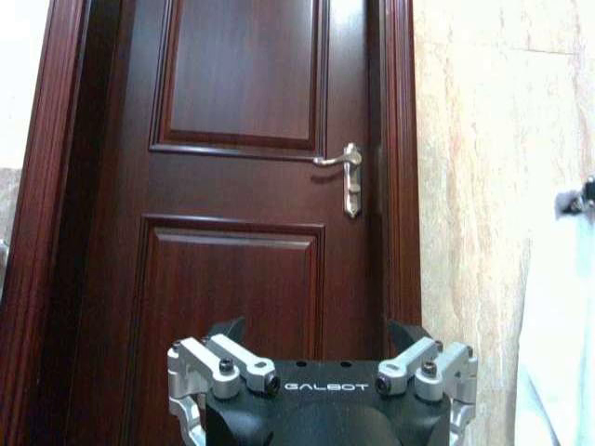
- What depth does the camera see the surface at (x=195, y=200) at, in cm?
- 73.9 centimeters.
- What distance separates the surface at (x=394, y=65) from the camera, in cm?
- 70.5 centimeters.
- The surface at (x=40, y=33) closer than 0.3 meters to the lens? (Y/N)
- N.
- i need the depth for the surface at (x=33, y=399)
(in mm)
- 580 millimeters.
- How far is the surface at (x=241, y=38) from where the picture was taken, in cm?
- 80.9 centimeters.
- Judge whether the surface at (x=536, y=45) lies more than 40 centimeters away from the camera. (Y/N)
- Y.
